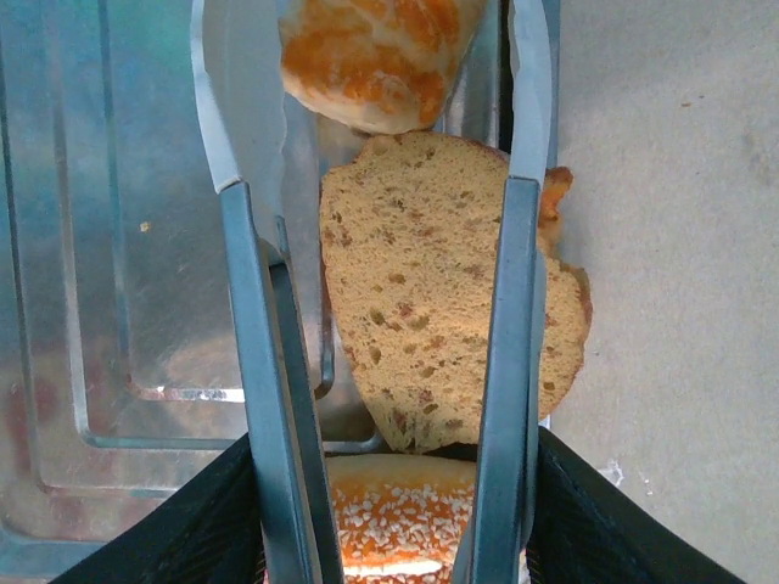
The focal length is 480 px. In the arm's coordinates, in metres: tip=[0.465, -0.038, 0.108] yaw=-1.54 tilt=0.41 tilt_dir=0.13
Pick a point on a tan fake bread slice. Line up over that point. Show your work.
Tan fake bread slice: pixel (426, 316)
Where the gripper would land: (407, 367)
Error right in the picture ≈ 0.008 m
Error up in the picture ≈ 0.018 m
Picture right, in the arm's axes = (cos(yaw), sin(yaw)) = (cos(-1.54), sin(-1.54)) = (0.031, -1.000)
Picture up, in the arm's axes = (-sin(yaw), cos(yaw)) = (1.000, 0.031)
Move = error right × picture right + error up × picture up = 0.008 × (0.031, -1.000) + 0.018 × (1.000, 0.031) = (0.018, -0.007) m
New position = tip + move = (0.465, -0.038) + (0.018, -0.007) = (0.483, -0.045) m
Distance to move = √(0.018² + (-0.007)²) = 0.019 m
Already lined up (within 0.02 m)? 0.019 < 0.02, so yes
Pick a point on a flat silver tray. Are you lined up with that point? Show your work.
Flat silver tray: pixel (123, 243)
Where the gripper would land: (407, 367)
Error right in the picture ≈ -0.117 m
Error up in the picture ≈ 0.046 m
Picture right, in the arm's axes = (cos(yaw), sin(yaw)) = (cos(-1.54), sin(-1.54)) = (0.031, -1.000)
Picture up, in the arm's axes = (-sin(yaw), cos(yaw)) = (1.000, 0.031)
Move = error right × picture right + error up × picture up = -0.117 × (0.031, -1.000) + 0.046 × (1.000, 0.031) = (0.042, 0.118) m
New position = tip + move = (0.465, -0.038) + (0.042, 0.118) = (0.507, 0.080) m
Distance to move = √(0.042² + 0.118²) = 0.125 m
Lined up (within 0.02 m)? 0.125 ≥ 0.02, so no
